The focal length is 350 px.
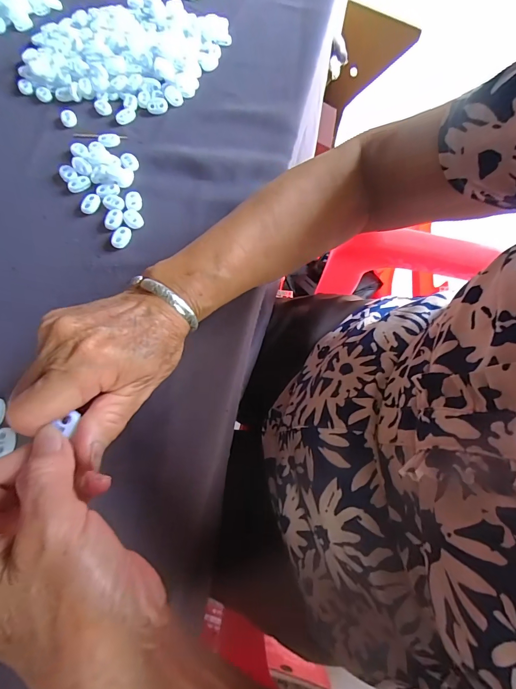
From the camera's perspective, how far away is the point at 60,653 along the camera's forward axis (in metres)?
0.119

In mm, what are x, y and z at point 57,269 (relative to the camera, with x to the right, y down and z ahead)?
(-186, -69, 322)

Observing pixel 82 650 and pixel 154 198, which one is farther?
pixel 154 198

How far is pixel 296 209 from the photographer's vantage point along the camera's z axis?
276 millimetres

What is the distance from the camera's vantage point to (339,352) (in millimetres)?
297

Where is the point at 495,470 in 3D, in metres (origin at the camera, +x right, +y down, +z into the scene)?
(0.103, 0.054, 0.150)

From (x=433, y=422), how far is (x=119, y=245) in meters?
0.295

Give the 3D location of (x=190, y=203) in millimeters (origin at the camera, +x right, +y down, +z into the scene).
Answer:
(-66, -140, 345)

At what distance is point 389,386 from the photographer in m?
0.247

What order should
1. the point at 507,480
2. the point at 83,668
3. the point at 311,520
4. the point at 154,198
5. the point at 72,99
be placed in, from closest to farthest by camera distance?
the point at 83,668, the point at 507,480, the point at 311,520, the point at 154,198, the point at 72,99

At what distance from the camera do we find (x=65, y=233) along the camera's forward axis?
33.3 centimetres

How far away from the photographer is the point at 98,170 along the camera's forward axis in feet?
1.162

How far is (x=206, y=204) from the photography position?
34.4 cm

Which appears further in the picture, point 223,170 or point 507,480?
point 223,170

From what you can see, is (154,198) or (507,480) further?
(154,198)

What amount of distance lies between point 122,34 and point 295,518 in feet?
1.888

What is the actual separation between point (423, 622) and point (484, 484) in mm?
122

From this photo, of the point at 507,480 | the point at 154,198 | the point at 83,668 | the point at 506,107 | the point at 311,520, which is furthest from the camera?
the point at 154,198

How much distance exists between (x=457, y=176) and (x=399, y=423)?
167 millimetres

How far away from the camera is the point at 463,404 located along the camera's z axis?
0.179 metres

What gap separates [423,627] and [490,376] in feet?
0.526

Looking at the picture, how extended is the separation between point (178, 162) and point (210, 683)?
40.2 cm

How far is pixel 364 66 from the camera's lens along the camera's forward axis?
982 mm
